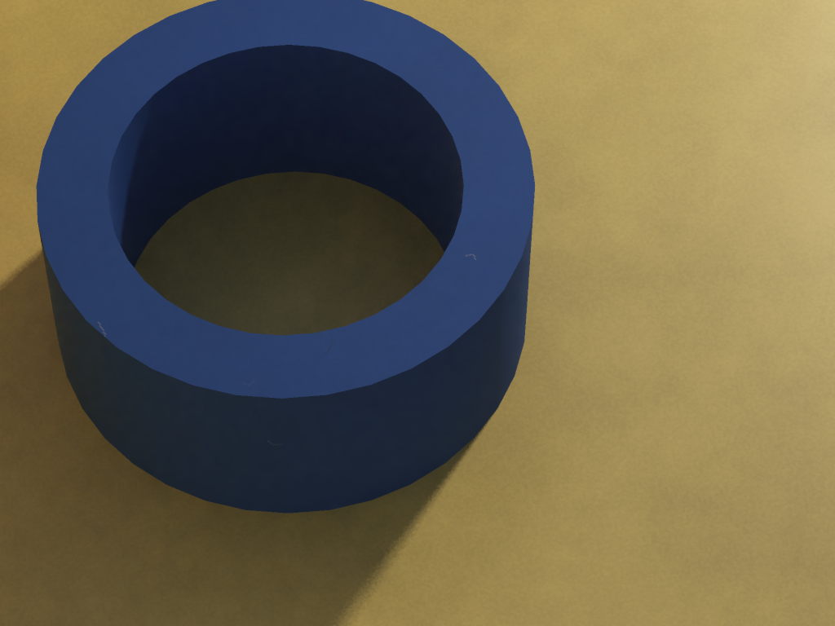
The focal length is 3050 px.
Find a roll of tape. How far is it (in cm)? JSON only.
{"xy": [283, 116], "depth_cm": 69.4}
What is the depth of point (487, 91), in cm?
66.5
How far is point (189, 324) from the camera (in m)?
0.632
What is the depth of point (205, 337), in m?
0.630
